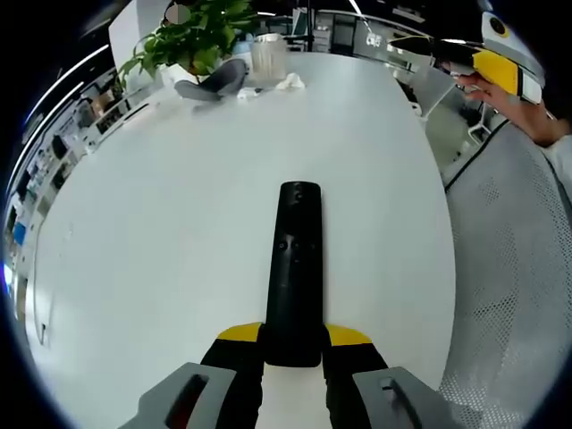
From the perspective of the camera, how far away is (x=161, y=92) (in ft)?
1.729

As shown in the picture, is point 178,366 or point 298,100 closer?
point 178,366

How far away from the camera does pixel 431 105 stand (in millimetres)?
638

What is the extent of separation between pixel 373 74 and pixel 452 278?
2.425 feet

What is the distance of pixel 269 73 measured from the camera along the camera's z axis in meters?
0.324

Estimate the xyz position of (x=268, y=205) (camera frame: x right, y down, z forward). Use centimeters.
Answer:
(-2.6, -2.2, 18.0)

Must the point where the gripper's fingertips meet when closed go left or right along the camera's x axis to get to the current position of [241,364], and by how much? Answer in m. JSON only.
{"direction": "left", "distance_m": 0.020}

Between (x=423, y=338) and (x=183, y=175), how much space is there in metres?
0.315

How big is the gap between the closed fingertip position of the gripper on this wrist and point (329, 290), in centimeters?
3.3

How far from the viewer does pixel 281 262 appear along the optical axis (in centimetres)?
12.4

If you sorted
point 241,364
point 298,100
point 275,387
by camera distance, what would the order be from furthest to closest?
point 298,100 > point 275,387 > point 241,364

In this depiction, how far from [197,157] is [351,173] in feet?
0.667

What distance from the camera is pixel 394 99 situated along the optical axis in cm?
35.0

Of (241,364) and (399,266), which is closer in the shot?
(241,364)

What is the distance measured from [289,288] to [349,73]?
2.245 feet

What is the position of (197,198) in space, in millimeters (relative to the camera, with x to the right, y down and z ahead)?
(-107, -32, 186)

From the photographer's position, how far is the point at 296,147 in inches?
8.86

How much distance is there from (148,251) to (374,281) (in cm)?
22.2

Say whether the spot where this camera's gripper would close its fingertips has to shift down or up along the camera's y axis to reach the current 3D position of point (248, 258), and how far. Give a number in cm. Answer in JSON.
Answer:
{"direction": "up", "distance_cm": 2.5}

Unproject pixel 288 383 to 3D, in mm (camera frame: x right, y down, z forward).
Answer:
(-5, 113, 103)

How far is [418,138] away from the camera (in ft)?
0.834

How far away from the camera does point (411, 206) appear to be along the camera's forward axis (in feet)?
0.589

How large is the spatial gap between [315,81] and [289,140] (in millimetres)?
310

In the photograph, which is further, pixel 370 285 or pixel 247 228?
pixel 247 228

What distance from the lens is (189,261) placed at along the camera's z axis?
15.1cm

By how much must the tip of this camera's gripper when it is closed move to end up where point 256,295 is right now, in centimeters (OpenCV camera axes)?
(-2.7, 0.1, 1.4)

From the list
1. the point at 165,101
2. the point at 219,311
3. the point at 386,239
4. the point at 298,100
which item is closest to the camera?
the point at 219,311
